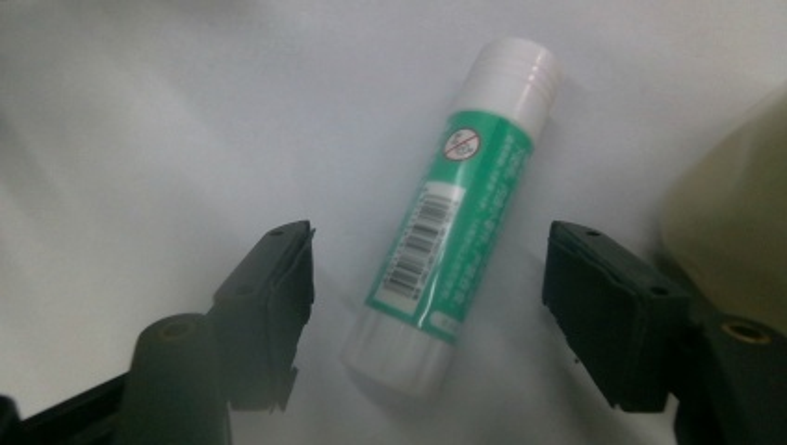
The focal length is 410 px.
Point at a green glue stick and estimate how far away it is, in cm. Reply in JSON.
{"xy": [398, 353], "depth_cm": 9.0}
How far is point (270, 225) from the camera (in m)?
0.129
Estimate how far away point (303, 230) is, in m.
0.090
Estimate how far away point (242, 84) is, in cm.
14.6
